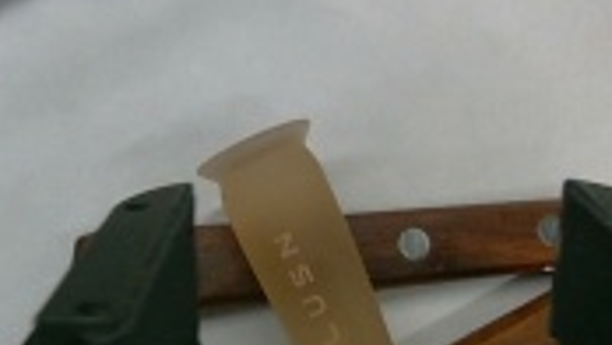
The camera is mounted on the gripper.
<question>Tell me the distance from the camera to pixel <58, 156>. Use a full sentence.</question>
<answer>The estimated depth of pixel <58, 156> from the camera is 14.8 centimetres.</answer>
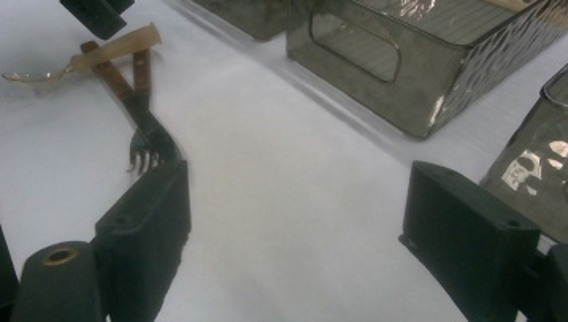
<question>Tell me the distance from the camera to pixel <292, 145>. Use a full sentence.</question>
<answer>The estimated depth of pixel <292, 145> from the camera is 24.8 centimetres.</answer>
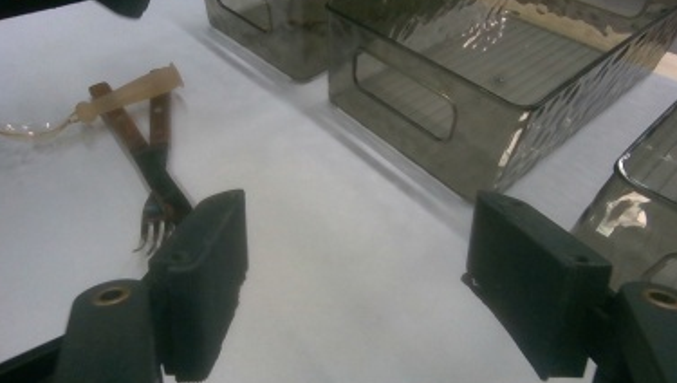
<question>Tell me the distance from the camera to pixel <29, 56>. Use a full sentence.</question>
<answer>The estimated depth of pixel <29, 56> from the camera is 35.1 centimetres.</answer>
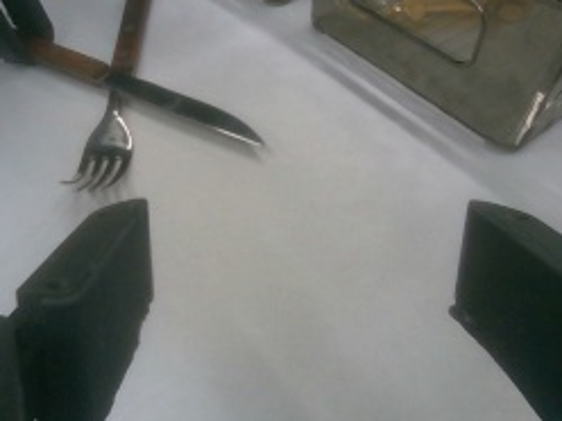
<question>Tell me the distance from the camera to pixel <531, 41>. Use a full sentence.</question>
<answer>The estimated depth of pixel <531, 41> from the camera is 20.0 centimetres.</answer>
